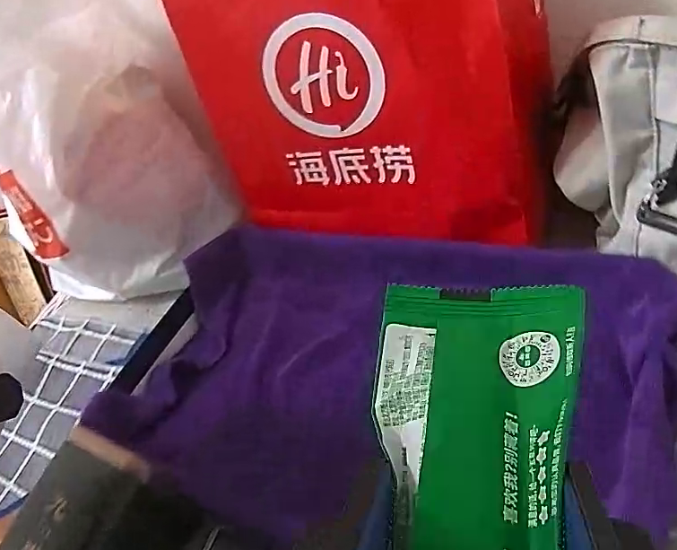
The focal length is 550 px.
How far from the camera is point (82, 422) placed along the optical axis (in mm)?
334

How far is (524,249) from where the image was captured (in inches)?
13.13

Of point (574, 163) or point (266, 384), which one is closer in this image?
point (574, 163)

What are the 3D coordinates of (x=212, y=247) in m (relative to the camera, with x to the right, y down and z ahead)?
(-0.103, -0.024, 0.441)

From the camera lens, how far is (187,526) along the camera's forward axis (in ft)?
0.934

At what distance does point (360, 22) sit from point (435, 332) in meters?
0.227

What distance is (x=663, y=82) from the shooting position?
0.250 metres

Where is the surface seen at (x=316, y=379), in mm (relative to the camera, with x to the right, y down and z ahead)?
(-14, 65, 345)

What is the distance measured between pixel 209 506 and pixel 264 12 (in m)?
0.285

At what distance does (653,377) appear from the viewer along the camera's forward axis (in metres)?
0.237

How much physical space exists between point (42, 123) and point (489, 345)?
0.373 m

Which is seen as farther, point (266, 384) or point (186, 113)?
point (186, 113)

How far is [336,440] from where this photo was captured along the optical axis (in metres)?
0.304

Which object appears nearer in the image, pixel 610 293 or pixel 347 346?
pixel 610 293

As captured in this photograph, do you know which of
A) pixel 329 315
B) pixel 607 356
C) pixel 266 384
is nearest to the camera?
pixel 607 356

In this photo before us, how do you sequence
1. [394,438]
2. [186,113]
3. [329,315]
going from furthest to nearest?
1. [186,113]
2. [329,315]
3. [394,438]

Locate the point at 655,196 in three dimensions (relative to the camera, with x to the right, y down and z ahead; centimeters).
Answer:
(17.9, -5.0, 28.0)

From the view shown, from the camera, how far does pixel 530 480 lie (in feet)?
0.336

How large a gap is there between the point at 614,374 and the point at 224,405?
24.4 centimetres

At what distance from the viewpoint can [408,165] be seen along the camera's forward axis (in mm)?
346

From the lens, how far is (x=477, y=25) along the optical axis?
0.885ft

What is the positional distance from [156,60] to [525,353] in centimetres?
49.5

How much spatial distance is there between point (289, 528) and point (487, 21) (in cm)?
27.3
